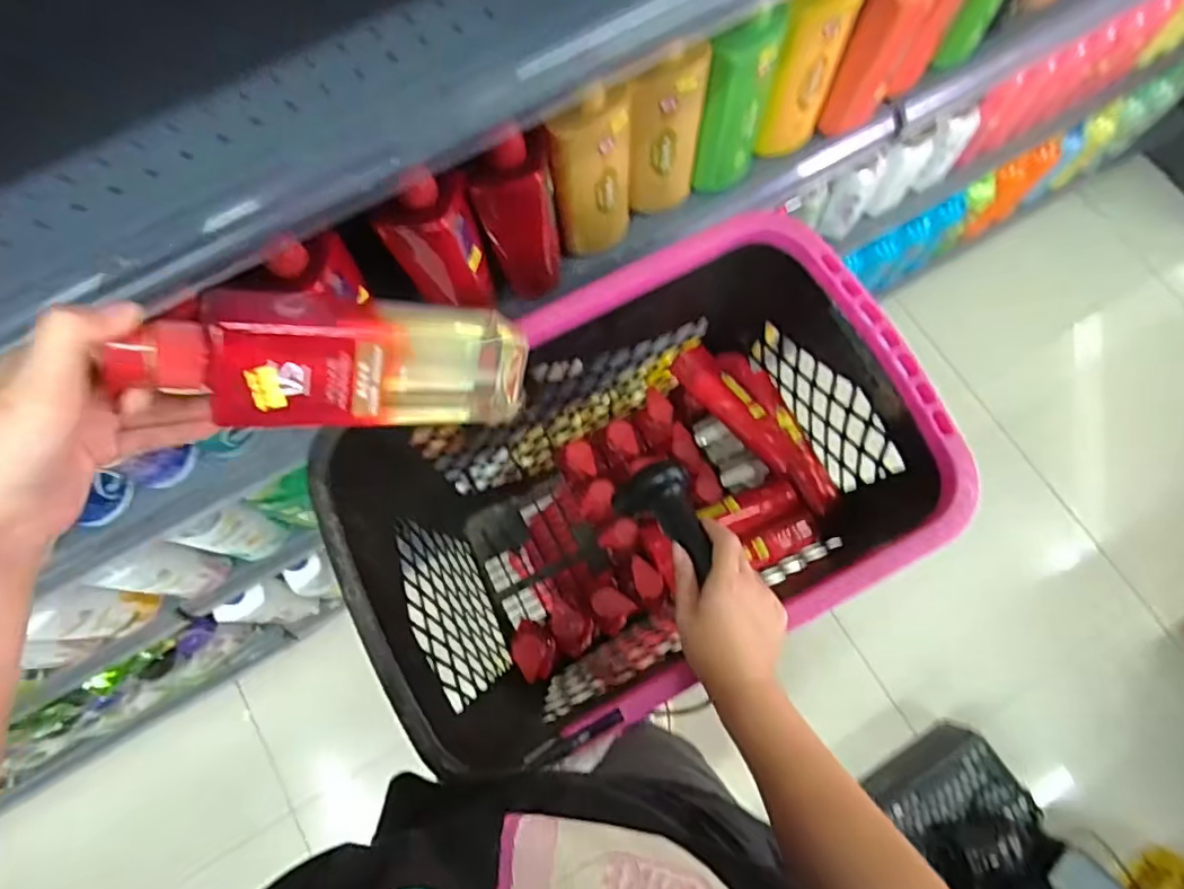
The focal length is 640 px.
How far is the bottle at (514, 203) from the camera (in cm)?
65.7
